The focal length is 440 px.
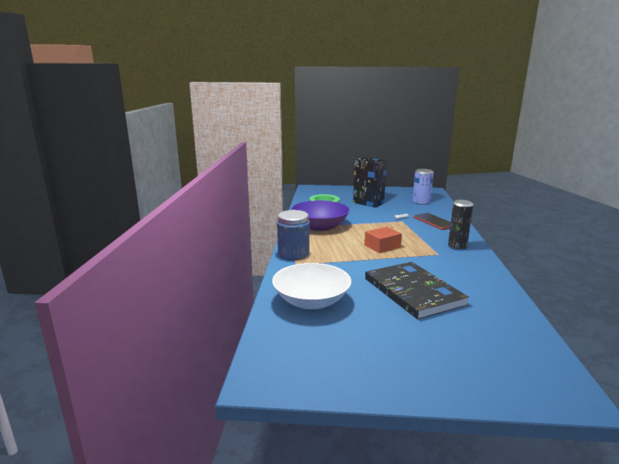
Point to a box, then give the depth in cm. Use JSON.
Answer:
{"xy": [383, 239], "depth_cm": 120.8}

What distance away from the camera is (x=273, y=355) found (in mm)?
793

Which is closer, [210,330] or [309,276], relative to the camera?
[309,276]

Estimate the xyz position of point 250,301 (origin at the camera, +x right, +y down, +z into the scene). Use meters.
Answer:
(-0.276, 0.323, 2.064)

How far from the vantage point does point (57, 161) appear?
2301mm

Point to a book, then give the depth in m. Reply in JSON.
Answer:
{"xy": [416, 289], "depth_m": 0.984}

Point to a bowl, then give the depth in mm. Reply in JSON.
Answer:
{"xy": [311, 284], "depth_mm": 1024}

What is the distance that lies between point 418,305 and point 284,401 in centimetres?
36.9

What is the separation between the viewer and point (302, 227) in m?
1.141

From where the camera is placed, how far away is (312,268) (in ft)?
3.401

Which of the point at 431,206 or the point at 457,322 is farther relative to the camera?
the point at 431,206

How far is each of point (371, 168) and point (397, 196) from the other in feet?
0.775

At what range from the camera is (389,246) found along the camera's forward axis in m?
1.229

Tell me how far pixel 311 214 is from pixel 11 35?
68.27 inches

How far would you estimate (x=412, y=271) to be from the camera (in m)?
1.067

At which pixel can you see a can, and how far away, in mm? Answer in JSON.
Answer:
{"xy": [422, 186], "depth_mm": 1613}

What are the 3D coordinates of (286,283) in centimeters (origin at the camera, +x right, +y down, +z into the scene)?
(-5.2, 11.7, 100.2)

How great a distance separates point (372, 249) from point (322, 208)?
0.301m

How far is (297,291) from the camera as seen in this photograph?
3.289 ft

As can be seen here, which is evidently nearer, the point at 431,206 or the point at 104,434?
the point at 104,434

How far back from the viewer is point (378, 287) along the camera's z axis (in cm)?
102.3
